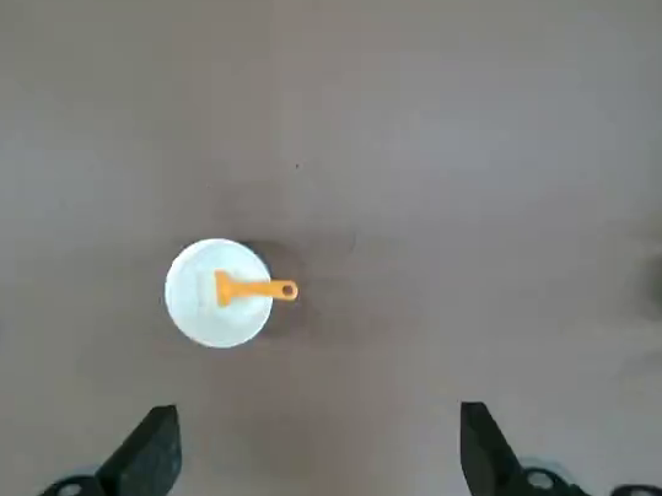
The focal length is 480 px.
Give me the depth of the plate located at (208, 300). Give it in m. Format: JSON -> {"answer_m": 0.559}
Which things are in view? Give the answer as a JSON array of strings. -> ["orange tool with a hole in its handle", "round white dish or lid", "black gripper fingers", "greyish surface"]
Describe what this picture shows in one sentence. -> A small orange tool with a hole in its handle rests on a round white dish or lid on a plain greyish surface, with two black gripper fingers at the bottom of the view.
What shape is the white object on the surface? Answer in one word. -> Round
